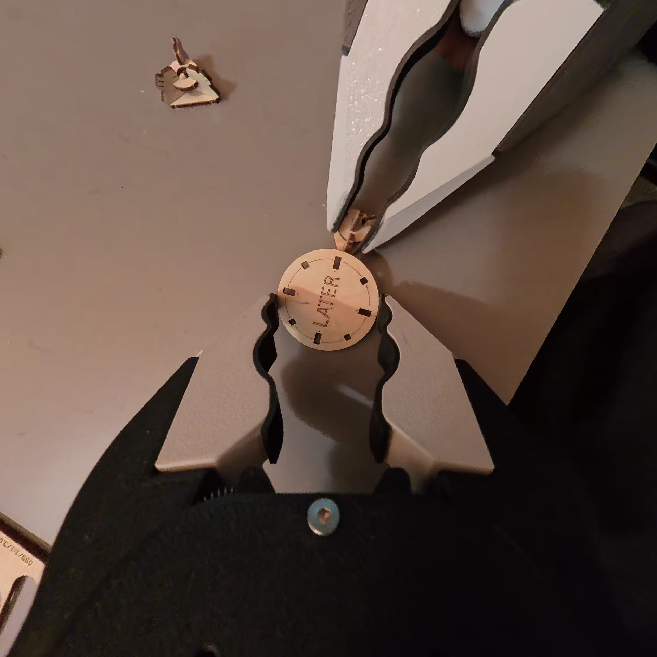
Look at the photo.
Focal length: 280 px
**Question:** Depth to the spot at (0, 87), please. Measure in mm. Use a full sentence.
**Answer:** From the look of it, the spot at (0, 87) is 160 millimetres from the camera.

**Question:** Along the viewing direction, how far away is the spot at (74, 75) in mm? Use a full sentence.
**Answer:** The depth of the spot at (74, 75) is 162 millimetres.

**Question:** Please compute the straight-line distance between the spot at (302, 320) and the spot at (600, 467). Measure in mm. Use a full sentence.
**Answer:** In the real scene, the spot at (302, 320) and the spot at (600, 467) are separated by 159 millimetres, point to point.

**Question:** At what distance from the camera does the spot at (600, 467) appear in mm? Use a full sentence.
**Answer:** From where the picture was taken, the spot at (600, 467) is about 129 millimetres away.

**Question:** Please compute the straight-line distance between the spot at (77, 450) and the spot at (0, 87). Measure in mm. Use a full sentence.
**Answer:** Taking depth into account, the spot at (77, 450) and the spot at (0, 87) are 213 millimetres apart.

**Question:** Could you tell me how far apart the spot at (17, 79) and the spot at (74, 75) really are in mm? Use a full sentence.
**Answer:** The distance from the spot at (17, 79) to the spot at (74, 75) is 32 millimetres.

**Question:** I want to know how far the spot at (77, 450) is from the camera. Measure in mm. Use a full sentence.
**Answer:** The spot at (77, 450) appears at a camera distance of 145 millimetres.

